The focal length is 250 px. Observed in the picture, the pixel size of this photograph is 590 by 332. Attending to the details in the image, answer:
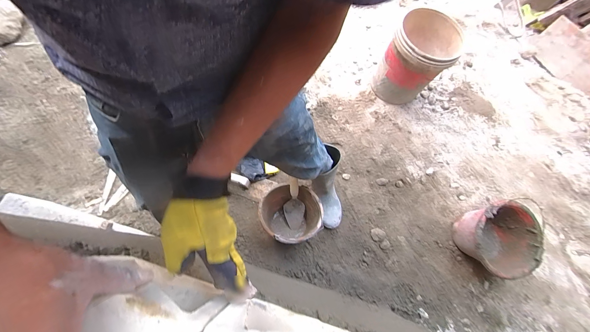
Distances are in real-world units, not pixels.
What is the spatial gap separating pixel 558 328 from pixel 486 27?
1.801 meters

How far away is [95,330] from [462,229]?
3.916ft

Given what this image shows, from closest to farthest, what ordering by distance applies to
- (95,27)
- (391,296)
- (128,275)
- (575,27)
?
(95,27), (128,275), (391,296), (575,27)

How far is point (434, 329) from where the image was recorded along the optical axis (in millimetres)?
979

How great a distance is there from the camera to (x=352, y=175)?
1255 mm

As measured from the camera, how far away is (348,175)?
1.250m

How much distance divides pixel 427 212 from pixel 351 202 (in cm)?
37.0

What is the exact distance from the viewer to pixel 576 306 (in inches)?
41.84

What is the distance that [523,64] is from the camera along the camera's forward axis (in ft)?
5.442

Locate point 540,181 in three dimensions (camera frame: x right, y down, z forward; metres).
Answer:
(1.256, 0.080, 1.294)

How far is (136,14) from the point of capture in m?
0.205

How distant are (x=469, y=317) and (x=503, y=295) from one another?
18.8 cm

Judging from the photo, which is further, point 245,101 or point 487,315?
point 487,315

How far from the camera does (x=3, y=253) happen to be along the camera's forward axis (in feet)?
0.597

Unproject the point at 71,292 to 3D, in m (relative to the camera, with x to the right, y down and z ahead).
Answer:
(-0.179, 0.101, 0.202)

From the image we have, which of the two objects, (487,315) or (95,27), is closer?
(95,27)

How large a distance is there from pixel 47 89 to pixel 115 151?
1.448 metres

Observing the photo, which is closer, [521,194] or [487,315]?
[487,315]

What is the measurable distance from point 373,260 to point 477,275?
44.9 centimetres

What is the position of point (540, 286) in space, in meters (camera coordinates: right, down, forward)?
(1.049, 0.515, 1.079)

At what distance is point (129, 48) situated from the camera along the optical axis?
0.746ft

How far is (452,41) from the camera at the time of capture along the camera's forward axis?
1.196m

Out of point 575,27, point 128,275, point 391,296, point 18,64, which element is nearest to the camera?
point 128,275
